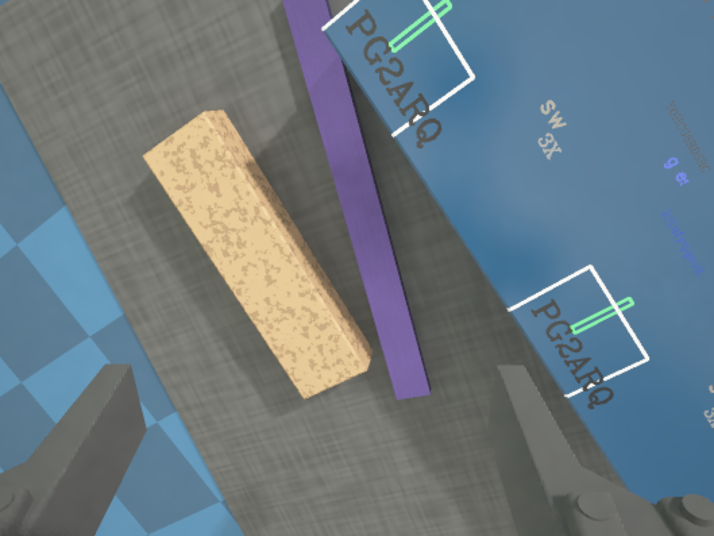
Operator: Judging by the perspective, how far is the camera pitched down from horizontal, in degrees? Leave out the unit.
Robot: 70
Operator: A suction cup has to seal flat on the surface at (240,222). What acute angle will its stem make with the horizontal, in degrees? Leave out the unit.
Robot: 90
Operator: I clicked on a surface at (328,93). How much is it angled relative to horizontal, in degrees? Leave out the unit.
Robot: 0
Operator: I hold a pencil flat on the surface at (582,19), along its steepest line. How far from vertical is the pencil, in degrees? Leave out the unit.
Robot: 90
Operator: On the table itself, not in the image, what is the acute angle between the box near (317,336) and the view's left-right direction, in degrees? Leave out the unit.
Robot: 59
